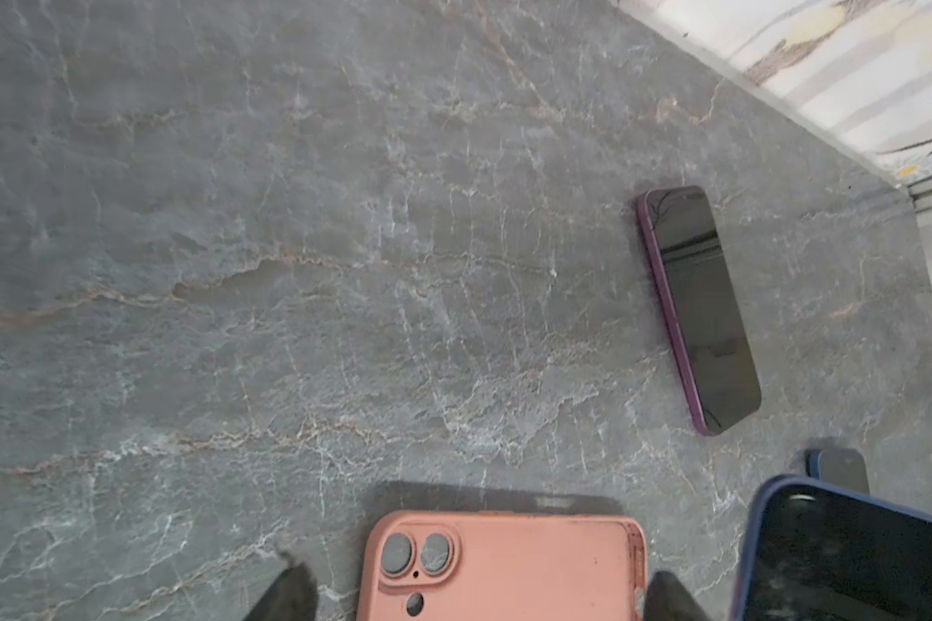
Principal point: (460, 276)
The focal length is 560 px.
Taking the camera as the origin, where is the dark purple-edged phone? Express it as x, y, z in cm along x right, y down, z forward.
(13.5, 2.0, 35.0)
